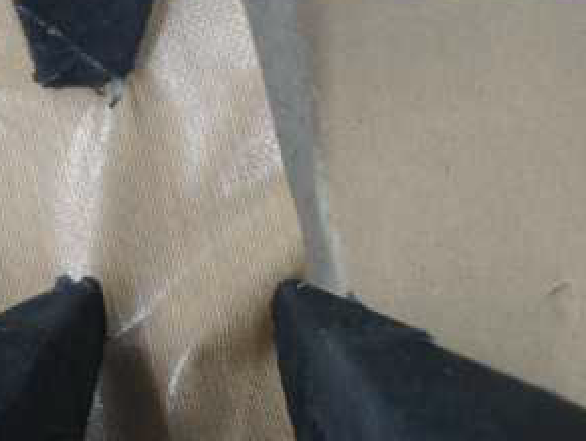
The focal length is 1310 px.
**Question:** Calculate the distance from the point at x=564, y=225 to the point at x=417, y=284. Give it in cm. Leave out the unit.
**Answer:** 2.0

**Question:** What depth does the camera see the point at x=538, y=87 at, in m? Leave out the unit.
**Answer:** 0.169

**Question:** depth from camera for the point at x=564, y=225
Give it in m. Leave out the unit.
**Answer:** 0.162

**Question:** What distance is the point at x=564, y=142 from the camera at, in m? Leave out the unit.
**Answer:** 0.166

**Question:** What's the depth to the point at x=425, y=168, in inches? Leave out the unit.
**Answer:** 6.4

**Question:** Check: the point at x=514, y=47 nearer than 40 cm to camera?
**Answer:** yes

